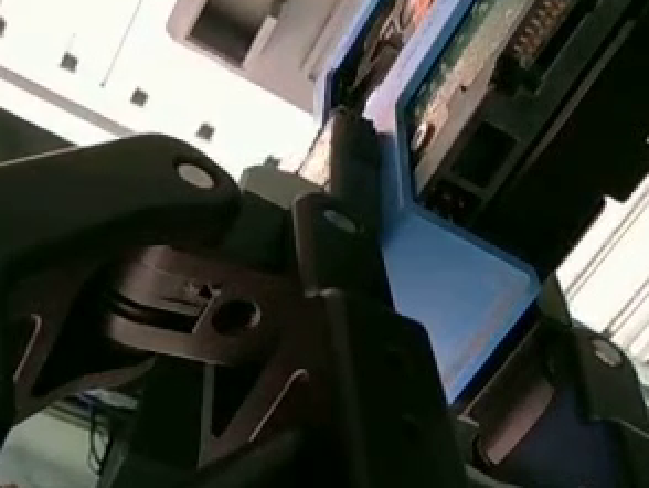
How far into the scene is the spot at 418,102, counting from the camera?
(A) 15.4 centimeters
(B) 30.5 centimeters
A

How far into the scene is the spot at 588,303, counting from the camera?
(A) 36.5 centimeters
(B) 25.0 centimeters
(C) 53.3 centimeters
C

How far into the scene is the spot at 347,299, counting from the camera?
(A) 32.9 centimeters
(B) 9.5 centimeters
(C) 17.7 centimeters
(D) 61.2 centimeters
B

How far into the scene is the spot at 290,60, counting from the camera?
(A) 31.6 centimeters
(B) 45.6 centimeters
B

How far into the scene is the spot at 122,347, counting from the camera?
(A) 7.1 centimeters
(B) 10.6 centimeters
B

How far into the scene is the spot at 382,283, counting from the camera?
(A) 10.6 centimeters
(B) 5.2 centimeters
A

